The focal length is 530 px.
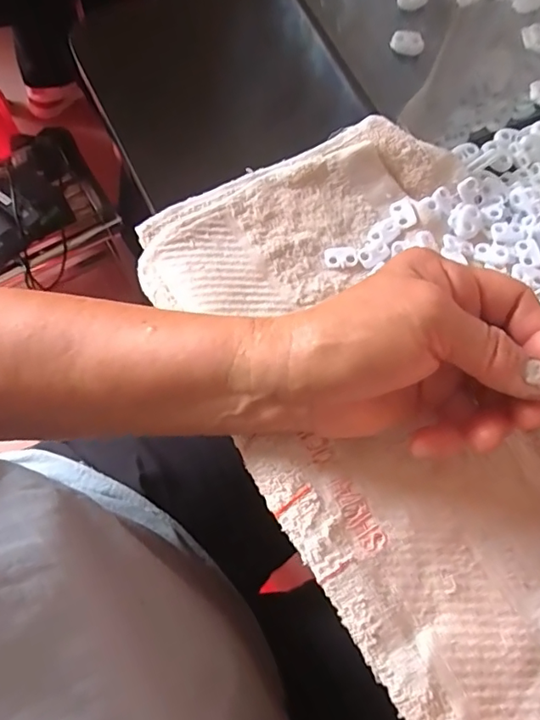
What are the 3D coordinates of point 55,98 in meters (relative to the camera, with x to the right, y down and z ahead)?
(-0.492, -0.602, 1.214)

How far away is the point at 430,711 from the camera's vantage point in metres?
0.226

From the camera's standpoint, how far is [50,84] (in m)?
1.189

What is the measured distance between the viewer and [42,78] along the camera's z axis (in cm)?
117.1

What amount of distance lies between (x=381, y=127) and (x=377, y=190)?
0.037 metres

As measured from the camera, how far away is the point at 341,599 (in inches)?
9.47

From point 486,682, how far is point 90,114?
1.375m

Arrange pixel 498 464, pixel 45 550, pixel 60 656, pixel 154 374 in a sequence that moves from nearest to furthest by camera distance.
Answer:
1. pixel 60 656
2. pixel 45 550
3. pixel 154 374
4. pixel 498 464

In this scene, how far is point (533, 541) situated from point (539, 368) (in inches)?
3.73

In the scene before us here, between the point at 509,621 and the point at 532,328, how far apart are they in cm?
13.4

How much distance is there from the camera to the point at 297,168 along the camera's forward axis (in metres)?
0.316

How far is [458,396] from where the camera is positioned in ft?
0.850

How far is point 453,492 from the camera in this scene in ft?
0.860

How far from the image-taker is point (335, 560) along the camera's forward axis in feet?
0.800

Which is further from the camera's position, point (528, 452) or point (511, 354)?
point (528, 452)

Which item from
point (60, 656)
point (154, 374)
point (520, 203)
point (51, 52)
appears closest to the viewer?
point (60, 656)

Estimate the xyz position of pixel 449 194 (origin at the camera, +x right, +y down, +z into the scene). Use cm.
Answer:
(10.7, -9.8, 31.4)

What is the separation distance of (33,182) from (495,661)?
34.60 inches

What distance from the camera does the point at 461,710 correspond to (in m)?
0.227

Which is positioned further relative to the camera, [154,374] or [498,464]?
[498,464]

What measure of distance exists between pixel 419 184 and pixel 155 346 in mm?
188

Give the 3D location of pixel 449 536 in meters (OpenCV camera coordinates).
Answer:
(0.087, 0.085, 0.255)

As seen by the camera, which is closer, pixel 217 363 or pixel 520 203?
pixel 217 363
